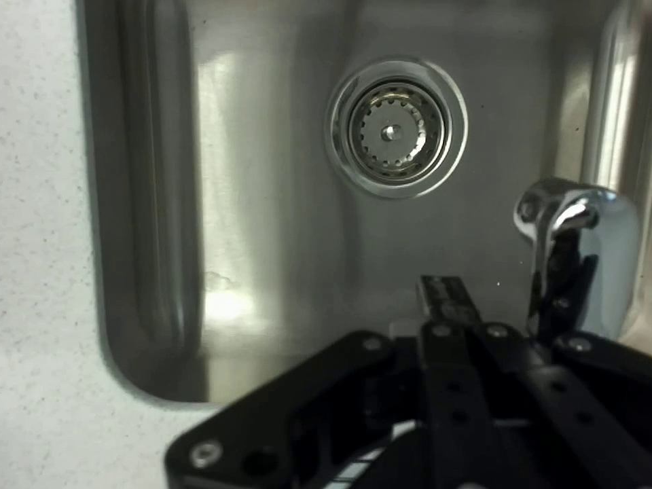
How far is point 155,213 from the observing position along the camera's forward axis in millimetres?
387

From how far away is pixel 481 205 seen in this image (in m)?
0.435

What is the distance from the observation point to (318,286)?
44.0cm

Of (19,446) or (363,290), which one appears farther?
(363,290)

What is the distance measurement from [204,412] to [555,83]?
0.368 m

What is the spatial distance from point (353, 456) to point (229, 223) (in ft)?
1.061

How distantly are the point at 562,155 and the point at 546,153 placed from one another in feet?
0.044

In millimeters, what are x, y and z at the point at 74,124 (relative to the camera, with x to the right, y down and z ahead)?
(-124, -59, 253)

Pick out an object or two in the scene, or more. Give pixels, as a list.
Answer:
- faucet nozzle (603, 258)

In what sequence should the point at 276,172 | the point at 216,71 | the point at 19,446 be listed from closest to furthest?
the point at 19,446, the point at 216,71, the point at 276,172

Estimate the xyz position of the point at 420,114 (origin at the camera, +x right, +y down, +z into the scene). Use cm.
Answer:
(8.1, -11.2, 42.5)

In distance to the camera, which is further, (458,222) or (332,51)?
(458,222)

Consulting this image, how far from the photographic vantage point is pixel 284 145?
413 millimetres

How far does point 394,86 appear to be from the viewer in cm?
41.7

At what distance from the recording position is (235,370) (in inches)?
16.36

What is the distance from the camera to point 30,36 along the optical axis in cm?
24.4

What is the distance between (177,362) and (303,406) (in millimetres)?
305

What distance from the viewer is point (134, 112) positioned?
359 millimetres
